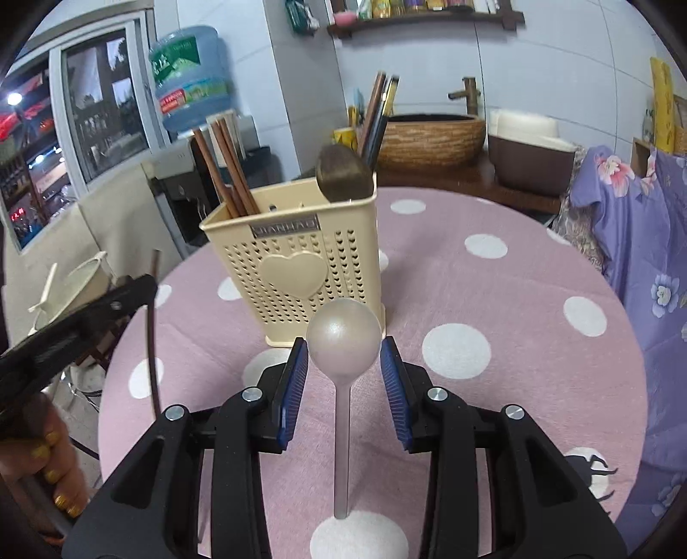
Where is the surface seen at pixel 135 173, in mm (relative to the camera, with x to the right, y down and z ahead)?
(-808, -400, 725)

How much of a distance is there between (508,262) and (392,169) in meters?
0.50

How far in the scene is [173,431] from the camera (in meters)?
0.06

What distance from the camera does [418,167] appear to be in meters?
0.66

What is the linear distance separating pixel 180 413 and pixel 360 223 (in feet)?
0.50

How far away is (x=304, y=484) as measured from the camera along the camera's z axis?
16.2cm

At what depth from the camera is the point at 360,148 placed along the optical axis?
21.0 centimetres

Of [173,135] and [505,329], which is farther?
[173,135]

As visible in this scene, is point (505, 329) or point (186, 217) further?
point (186, 217)

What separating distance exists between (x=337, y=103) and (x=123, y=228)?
3.292 ft

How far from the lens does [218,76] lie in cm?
63.2

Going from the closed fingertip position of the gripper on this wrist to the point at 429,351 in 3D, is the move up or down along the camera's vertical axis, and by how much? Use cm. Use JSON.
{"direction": "down", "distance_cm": 3.7}

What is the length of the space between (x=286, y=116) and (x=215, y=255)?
1.815 feet

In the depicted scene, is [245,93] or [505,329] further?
[245,93]

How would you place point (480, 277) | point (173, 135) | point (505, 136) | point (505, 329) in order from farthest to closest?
point (173, 135)
point (505, 136)
point (480, 277)
point (505, 329)

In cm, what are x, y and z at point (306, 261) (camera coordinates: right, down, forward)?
(-2.9, -1.3, 20.3)

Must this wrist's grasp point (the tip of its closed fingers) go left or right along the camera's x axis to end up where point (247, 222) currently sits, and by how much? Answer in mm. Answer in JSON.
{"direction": "left", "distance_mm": 73}

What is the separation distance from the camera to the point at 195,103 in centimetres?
61.5

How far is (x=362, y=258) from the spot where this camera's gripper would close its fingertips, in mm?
87

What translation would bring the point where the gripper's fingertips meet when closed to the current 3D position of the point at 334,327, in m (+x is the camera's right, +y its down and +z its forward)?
(-0.006, -0.011, 0.006)

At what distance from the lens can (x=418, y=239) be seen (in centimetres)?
40.9

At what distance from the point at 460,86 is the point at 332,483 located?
1.16 m

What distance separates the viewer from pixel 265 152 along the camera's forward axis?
781mm

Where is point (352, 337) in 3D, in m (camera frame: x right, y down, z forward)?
(0.005, 0.031, 0.132)

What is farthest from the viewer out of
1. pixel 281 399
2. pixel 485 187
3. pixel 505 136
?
pixel 485 187

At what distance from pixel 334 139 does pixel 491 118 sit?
2.158 feet

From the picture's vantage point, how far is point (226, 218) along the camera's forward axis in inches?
8.98
